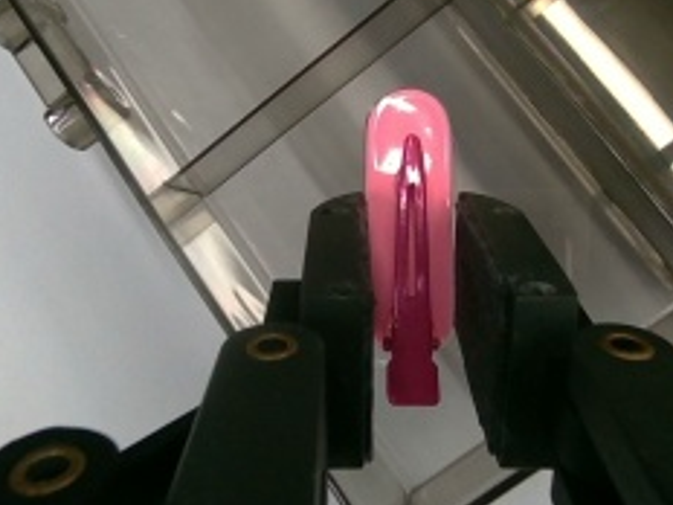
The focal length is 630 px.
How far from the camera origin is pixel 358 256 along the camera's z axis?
3.38 inches

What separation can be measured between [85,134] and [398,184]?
6.4 centimetres

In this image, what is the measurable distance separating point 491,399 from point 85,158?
133 millimetres

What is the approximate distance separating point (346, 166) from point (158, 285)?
0.06 m

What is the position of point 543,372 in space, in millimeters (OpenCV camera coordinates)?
(25, 15, 76)

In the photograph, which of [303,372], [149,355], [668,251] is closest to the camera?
[303,372]

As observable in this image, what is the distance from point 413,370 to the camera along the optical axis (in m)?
0.10

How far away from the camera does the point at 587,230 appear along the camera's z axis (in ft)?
0.48

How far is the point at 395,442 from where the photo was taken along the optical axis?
15.2 cm

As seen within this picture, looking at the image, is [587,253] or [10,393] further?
[10,393]

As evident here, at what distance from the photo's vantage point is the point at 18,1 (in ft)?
0.39

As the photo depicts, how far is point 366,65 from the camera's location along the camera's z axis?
0.16 metres

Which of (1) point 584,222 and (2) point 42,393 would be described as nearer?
(1) point 584,222

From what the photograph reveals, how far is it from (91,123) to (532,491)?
0.12 meters

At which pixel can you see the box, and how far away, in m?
(561, 53), 0.150 m

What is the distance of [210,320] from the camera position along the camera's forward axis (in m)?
0.16

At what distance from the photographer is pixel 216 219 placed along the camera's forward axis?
0.16 metres

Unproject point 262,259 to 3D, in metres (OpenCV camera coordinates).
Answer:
(-0.018, 0.002, 0.160)

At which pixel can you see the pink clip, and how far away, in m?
(410,193), 0.094 m
